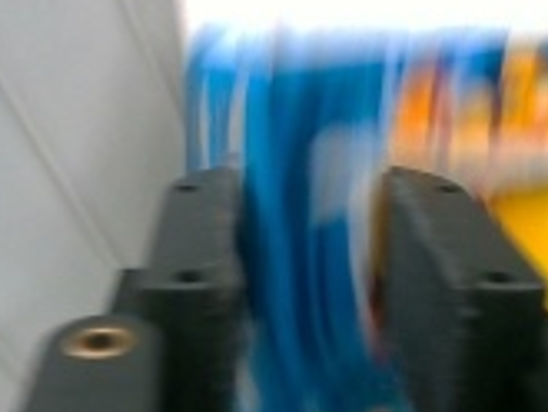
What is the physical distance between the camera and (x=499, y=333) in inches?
3.09

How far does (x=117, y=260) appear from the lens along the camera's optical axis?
0.569 feet

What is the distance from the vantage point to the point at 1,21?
0.457 feet

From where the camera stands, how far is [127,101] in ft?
0.54

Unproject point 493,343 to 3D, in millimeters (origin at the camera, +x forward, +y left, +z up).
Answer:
(79, -24, -15)

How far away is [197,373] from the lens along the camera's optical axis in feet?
0.27

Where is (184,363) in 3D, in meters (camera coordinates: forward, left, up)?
(0.081, 0.010, -0.018)

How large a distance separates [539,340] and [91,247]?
0.374 ft

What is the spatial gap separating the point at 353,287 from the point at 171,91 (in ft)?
0.26

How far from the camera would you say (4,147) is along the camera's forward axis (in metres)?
0.15

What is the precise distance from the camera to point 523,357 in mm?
79

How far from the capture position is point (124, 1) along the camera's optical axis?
15.7 cm

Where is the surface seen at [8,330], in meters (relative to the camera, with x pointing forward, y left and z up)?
(0.156, 0.059, -0.028)

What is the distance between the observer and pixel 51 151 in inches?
6.06
